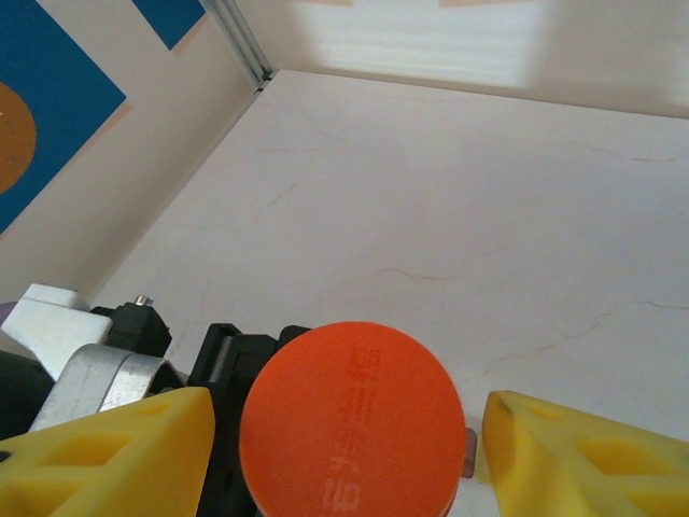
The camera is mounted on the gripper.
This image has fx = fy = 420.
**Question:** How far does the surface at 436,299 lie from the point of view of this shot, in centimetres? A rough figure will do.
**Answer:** That's 46 centimetres.

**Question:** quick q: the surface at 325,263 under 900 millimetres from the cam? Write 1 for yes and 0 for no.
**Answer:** 1

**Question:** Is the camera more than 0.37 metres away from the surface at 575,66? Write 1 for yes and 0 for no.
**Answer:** 1

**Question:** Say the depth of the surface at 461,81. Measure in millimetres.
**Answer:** It's 608 millimetres away.

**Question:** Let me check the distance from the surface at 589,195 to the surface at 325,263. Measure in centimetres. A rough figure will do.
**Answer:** It's about 31 centimetres.

